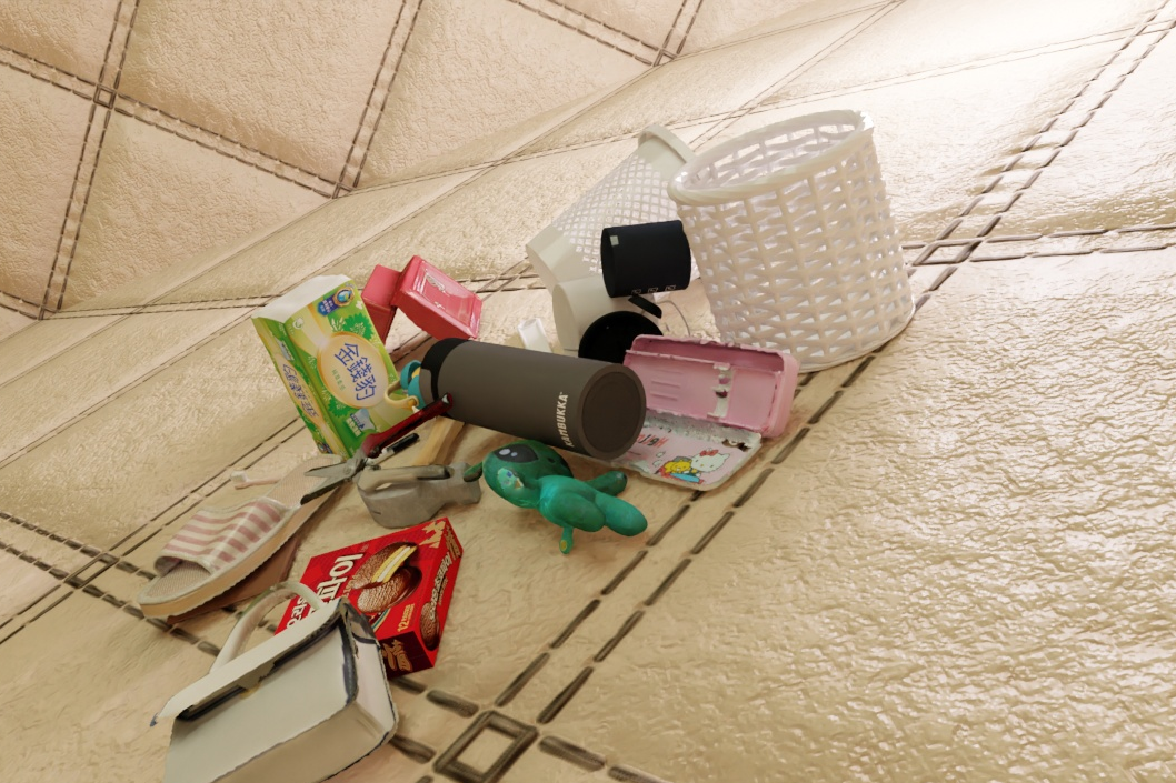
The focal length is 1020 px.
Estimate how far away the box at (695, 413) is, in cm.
90.6
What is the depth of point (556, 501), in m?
0.81
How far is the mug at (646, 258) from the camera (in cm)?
104.5
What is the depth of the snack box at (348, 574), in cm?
82.5
